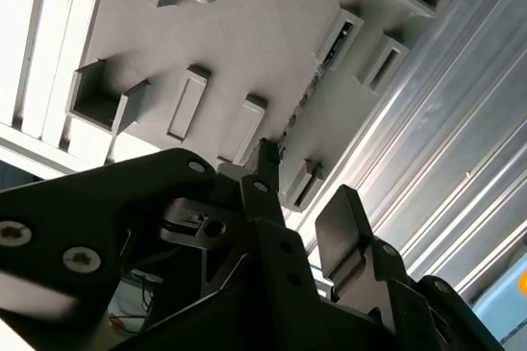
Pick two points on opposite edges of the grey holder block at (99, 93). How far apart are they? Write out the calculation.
Physical span ≈ 5.0 cm
Edge pixels: (72, 81), (139, 111)
Apparent span = √((139 - 72)² + (111 - 81)²) = 73 px
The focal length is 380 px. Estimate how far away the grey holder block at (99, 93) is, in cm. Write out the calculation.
Depth = focal length × physical span / apparent span = 380 × 5.0 / 73 = 26.0 cm
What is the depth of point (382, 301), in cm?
9.9
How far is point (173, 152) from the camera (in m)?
0.113
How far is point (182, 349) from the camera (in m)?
0.066
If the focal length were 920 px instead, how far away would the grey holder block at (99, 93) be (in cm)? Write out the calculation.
Depth = focal length × physical span / apparent span = 920 × 5.0 / 73 = 63.0 cm
